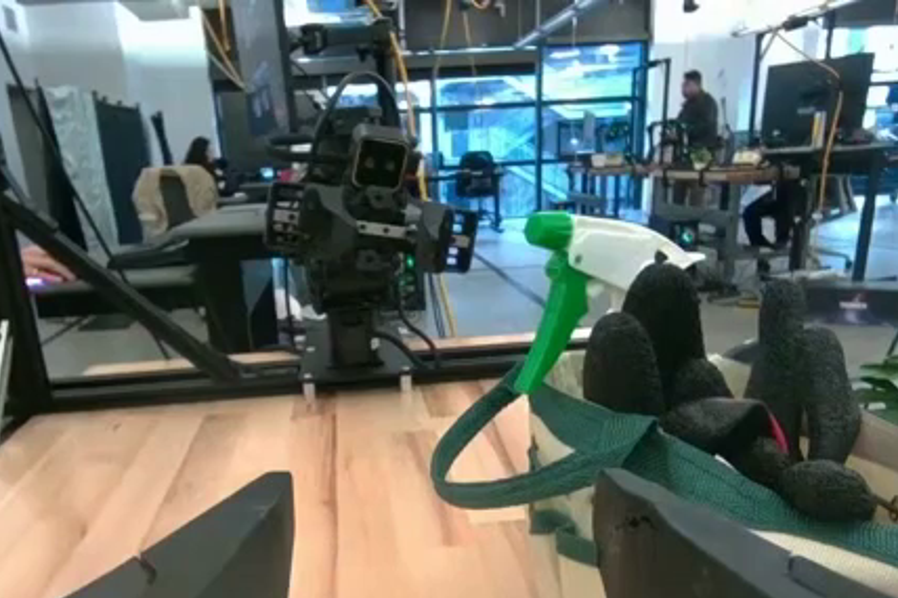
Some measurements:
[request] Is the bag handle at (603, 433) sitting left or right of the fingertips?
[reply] Right.
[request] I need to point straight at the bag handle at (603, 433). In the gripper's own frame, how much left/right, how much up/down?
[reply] Right 0.069m and down 0.050m.
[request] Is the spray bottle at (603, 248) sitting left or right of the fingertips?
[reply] Right.
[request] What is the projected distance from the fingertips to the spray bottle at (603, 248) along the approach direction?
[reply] 0.182m.
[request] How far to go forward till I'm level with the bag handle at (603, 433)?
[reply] 0.131m.
